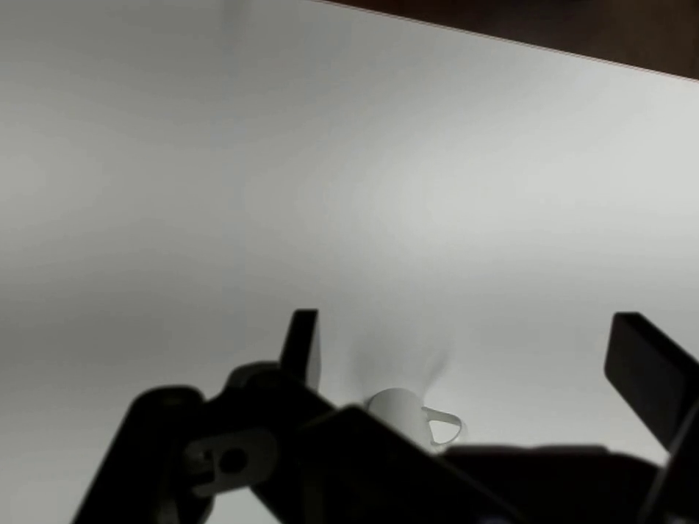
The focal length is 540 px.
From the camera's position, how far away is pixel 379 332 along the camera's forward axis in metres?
0.62

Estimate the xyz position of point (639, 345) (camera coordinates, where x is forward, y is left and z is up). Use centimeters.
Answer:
(13.9, -7.6, -2.2)

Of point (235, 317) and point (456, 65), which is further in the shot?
point (235, 317)

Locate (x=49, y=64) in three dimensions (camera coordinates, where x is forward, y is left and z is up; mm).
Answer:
(530, 288, 190)

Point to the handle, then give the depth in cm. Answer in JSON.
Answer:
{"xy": [441, 415], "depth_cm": 65.6}

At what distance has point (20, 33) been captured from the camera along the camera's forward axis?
1.712ft

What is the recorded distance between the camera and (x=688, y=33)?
138.0cm

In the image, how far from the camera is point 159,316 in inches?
24.52

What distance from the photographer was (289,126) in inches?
21.27

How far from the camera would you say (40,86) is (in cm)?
53.8

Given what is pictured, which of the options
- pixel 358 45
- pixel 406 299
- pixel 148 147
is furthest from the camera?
pixel 406 299

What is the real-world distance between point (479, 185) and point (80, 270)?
0.44 metres

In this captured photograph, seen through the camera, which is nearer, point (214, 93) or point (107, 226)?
point (214, 93)

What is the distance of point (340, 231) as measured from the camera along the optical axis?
22.73 inches

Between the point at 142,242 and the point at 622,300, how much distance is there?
0.53m

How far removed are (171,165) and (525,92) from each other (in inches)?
14.21

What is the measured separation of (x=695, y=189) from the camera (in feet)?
1.80

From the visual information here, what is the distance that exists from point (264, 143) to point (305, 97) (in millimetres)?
62
